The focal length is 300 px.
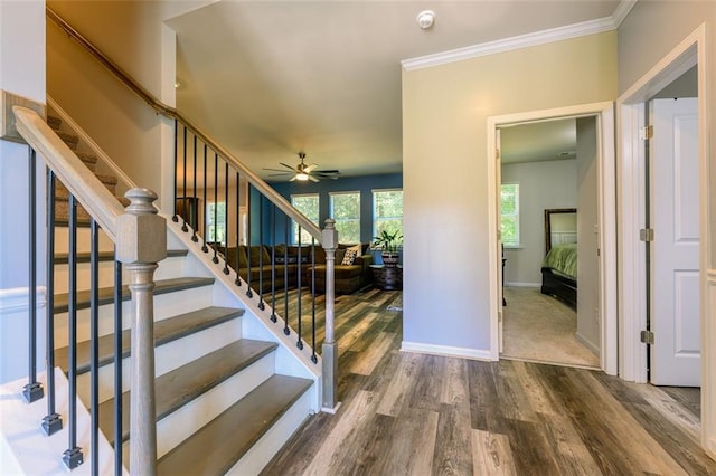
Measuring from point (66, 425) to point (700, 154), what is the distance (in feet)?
9.22

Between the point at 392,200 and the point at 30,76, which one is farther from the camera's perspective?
the point at 392,200

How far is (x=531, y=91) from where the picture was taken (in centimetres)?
239

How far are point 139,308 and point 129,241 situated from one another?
0.16 meters

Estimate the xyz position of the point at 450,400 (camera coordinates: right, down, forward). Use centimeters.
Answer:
(57, 101, 186)

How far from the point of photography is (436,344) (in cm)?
261

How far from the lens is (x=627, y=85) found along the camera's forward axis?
2.06 metres

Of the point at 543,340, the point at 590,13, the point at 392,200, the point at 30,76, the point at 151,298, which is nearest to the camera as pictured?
the point at 151,298

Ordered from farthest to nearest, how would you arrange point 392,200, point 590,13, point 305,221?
point 392,200, point 590,13, point 305,221

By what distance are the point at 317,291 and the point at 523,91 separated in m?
4.20

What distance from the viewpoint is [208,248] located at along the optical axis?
2.16 meters

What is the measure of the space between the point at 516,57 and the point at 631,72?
0.77 m

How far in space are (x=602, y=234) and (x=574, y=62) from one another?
4.34 ft

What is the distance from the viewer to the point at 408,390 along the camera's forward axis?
1.99 metres

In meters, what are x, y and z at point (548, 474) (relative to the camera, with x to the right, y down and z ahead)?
(0.81, 1.00, 1.27)

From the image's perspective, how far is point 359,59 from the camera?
267 centimetres

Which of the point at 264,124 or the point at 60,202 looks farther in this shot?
the point at 264,124

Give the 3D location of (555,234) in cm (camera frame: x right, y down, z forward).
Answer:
(384, -8, 586)

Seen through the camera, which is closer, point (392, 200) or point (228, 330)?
point (228, 330)

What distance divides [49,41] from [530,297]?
20.5ft

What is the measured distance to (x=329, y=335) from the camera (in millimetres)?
1726

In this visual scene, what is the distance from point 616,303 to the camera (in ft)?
7.11

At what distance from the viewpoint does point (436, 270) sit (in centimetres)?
264
